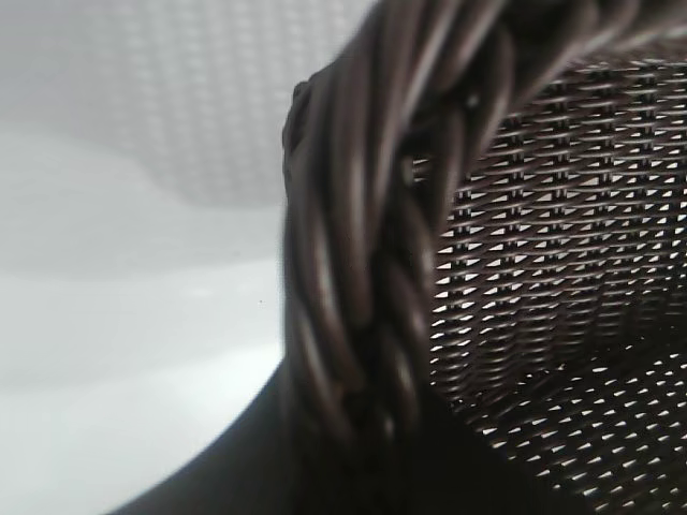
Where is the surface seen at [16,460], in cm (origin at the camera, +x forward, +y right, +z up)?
(25.3, -15.1, -9.8)

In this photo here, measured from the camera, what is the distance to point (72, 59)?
0.732 feet

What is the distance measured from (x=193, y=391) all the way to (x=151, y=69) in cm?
15.2

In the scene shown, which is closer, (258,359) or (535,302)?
(535,302)

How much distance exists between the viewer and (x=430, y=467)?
7.1 cm

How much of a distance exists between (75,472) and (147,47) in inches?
7.79

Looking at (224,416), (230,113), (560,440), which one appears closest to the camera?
(560,440)

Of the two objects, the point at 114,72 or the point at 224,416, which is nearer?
the point at 114,72

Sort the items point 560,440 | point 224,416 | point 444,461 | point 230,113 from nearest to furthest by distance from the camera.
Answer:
point 444,461
point 560,440
point 230,113
point 224,416

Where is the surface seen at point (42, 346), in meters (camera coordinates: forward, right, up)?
(0.244, -0.135, -0.045)

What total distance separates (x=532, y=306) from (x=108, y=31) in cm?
20.3

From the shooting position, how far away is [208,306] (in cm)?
26.8

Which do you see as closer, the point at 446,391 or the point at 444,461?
the point at 444,461

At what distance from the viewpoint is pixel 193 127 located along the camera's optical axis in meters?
0.246

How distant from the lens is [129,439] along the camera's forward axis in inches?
10.61

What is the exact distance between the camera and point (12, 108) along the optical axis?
0.720 feet

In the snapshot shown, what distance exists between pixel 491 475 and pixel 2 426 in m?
0.252

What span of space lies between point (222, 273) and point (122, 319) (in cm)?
4.9

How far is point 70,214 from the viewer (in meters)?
0.236

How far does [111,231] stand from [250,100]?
8.4 centimetres

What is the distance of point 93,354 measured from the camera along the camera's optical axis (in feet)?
0.831

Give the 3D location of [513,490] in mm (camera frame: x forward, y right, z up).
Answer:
(65, 19, -29)

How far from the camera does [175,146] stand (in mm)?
245
